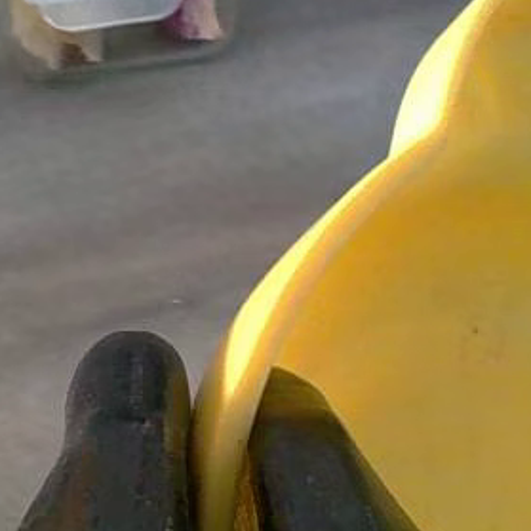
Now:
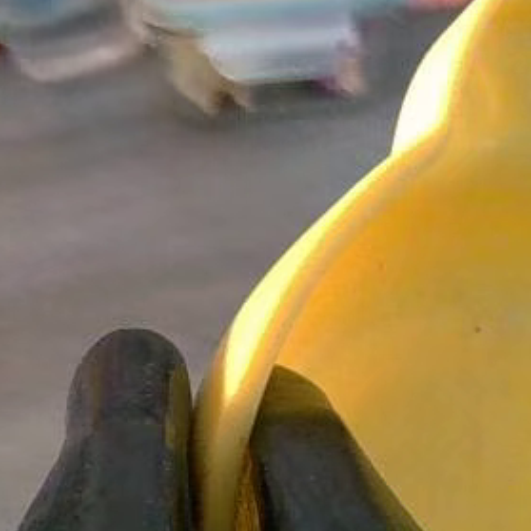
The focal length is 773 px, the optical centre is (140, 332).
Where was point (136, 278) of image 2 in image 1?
out of view
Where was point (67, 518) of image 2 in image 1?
on the gripper
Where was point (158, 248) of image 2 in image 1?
out of view
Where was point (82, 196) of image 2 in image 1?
out of view
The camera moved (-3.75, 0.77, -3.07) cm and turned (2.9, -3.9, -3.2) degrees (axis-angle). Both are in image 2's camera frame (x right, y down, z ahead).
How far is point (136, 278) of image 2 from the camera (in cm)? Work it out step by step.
Match in image 1: out of view, so can't triangulate
Depth by eye: about 28.6 cm
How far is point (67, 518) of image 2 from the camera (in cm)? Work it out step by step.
Match in image 1: it moves with the camera, so can't triangulate
Depth by eye: about 6.4 cm
